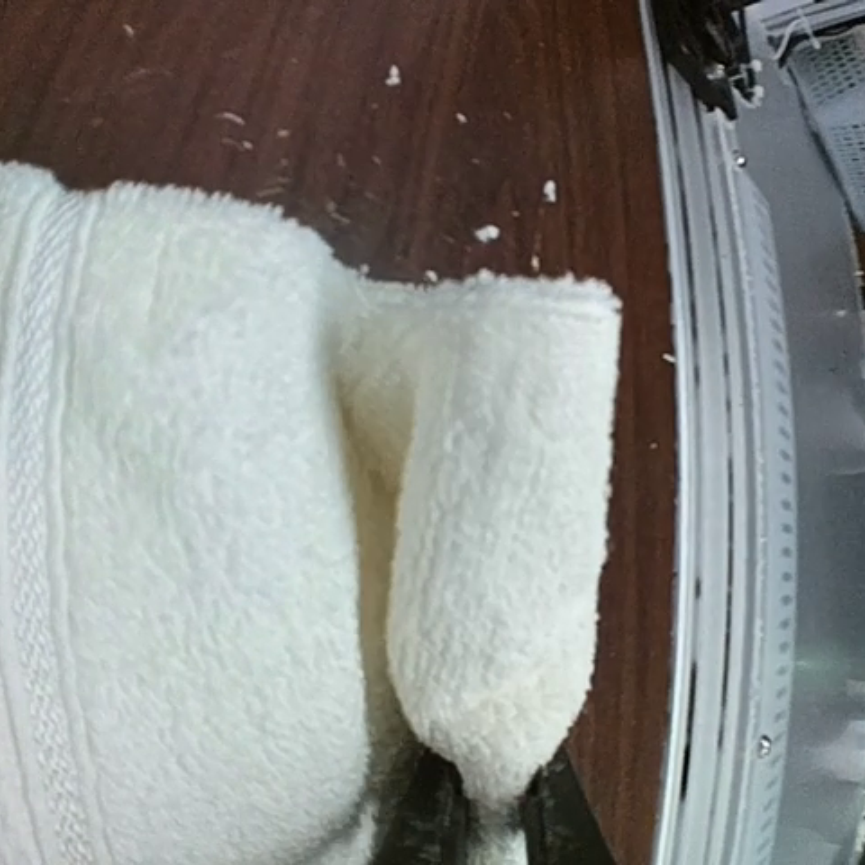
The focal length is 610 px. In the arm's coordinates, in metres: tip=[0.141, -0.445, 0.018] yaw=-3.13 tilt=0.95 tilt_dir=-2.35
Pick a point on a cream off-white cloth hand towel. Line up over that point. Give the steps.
Cream off-white cloth hand towel: at (249, 521)
Going straight down, the gripper lands at: (435, 745)
Error right in the picture ≈ -0.044 m
Error up in the picture ≈ 0.039 m
Picture right, in the arm's axes = (cos(yaw), sin(yaw)) = (cos(-3.13), sin(-3.13)) = (-1.000, -0.012)
Picture up, in the arm's axes = (-sin(yaw), cos(yaw)) = (0.012, -1.000)
Move = error right × picture right + error up × picture up = -0.044 × (-1.000, -0.012) + 0.039 × (0.012, -1.000) = (0.044, -0.038) m
Goal = tip + move = (0.141, -0.445) + (0.044, -0.038) = (0.185, -0.483) m
Distance to move = √(0.044² + (-0.038)²) = 0.058 m
Lined up before the move (within 0.02 m)? 0.058 ≥ 0.02, so no
